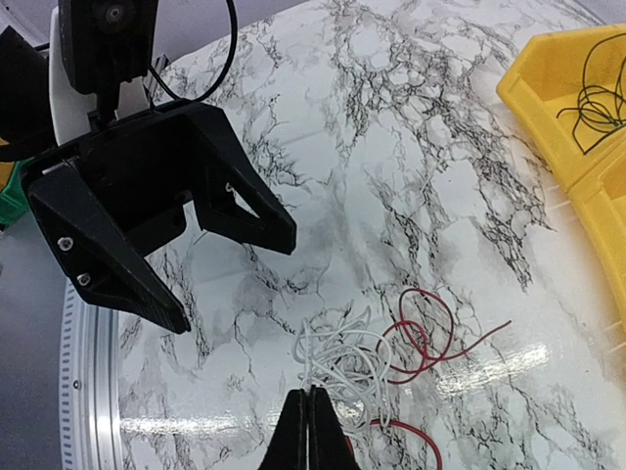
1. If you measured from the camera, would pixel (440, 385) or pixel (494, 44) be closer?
pixel (440, 385)
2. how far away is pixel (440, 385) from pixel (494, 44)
37.2 cm
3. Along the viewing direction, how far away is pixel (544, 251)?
21.3 cm
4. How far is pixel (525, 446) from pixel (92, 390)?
41.1 cm
